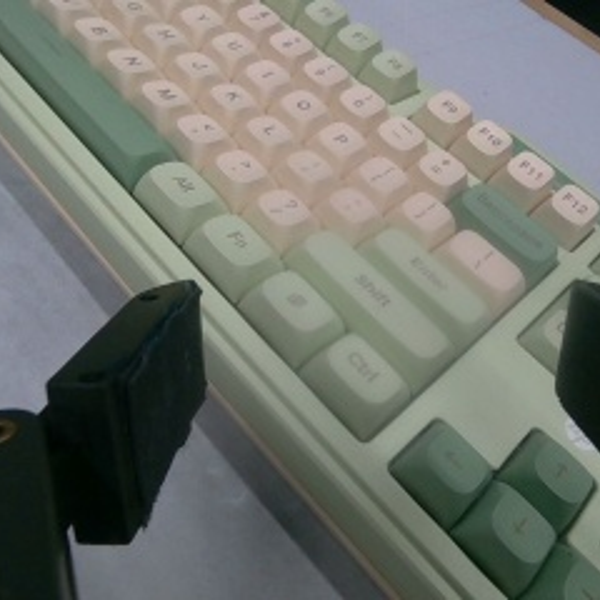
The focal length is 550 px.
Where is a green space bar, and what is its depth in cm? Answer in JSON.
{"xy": [113, 131], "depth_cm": 15.5}
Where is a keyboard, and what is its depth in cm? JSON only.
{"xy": [241, 146], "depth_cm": 17.0}
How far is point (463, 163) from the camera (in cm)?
19.3
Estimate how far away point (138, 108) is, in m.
0.17
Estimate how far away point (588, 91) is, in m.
0.34
